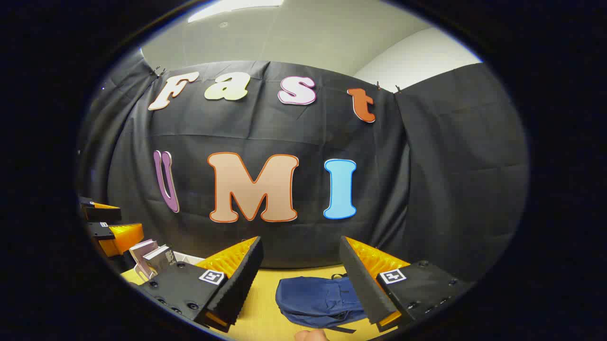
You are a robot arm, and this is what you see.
What is the distance between the camera and the spot at (407,172)? Answer in a sentence.
The distance from the camera to the spot at (407,172) is 75.7 cm.
the spot at (357,178) or the spot at (285,243) nearer to camera
Answer in a sentence.
Between the spot at (357,178) and the spot at (285,243), the one closer to the camera is the spot at (285,243).
How far does the spot at (333,236) lie from the point of view of this shot? Answer in a sentence.
In this image, the depth of the spot at (333,236) is roughly 63.9 cm.
How far from the camera would you say the spot at (331,220) is? Answer in a sentence.
From the lens, the spot at (331,220) is about 64.3 cm away.
